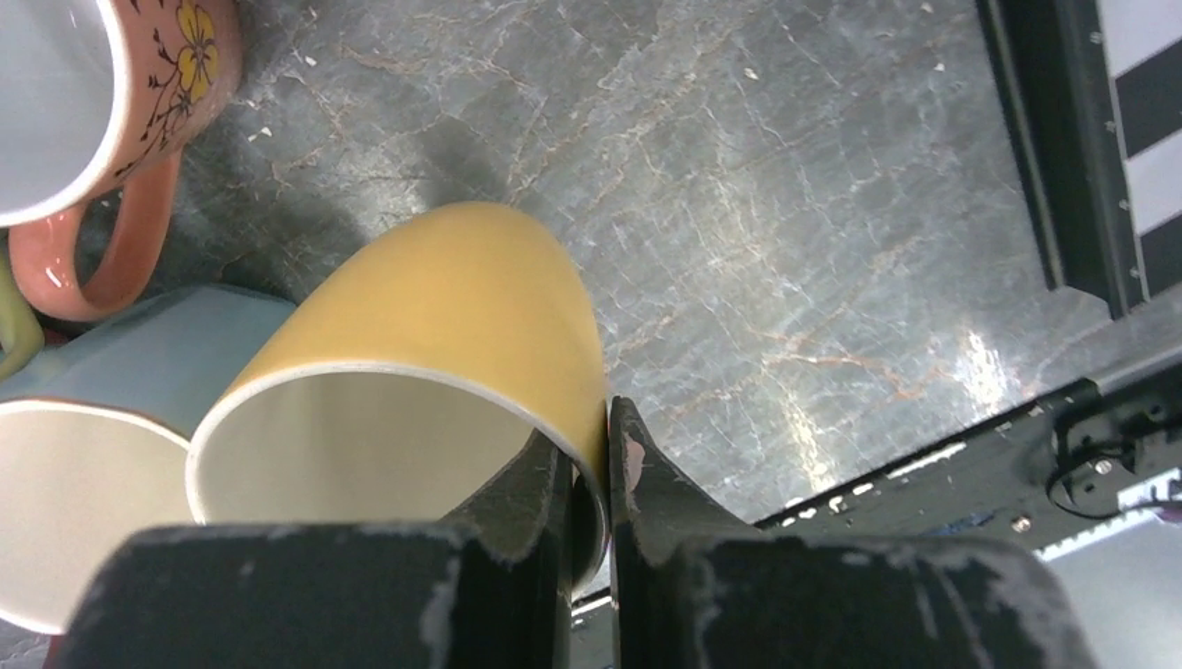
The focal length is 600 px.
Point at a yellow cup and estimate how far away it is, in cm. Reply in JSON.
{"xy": [432, 358], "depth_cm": 9.9}
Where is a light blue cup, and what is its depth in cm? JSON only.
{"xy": [109, 400], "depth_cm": 14.7}
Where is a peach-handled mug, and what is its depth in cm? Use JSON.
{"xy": [120, 68], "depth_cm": 12.2}
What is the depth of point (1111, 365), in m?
0.325
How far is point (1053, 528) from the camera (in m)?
0.372
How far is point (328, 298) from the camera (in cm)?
11.7
